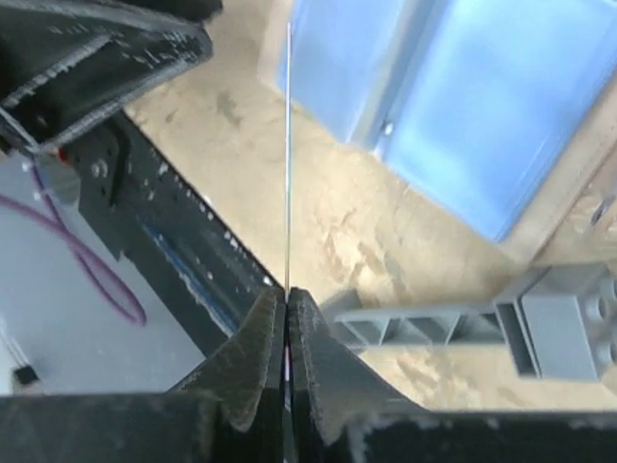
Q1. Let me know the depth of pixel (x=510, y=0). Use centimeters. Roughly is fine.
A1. Somewhere near 19 cm.

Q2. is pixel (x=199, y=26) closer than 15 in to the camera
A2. Yes.

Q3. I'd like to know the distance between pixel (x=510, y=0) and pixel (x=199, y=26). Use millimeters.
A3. Estimated: 109 mm.

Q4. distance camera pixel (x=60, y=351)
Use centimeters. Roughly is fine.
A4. Pixel (x=60, y=351) sits about 65 cm away.

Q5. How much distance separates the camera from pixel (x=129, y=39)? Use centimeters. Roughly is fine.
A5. 20 cm or so.

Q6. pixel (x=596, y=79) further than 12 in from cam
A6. No.

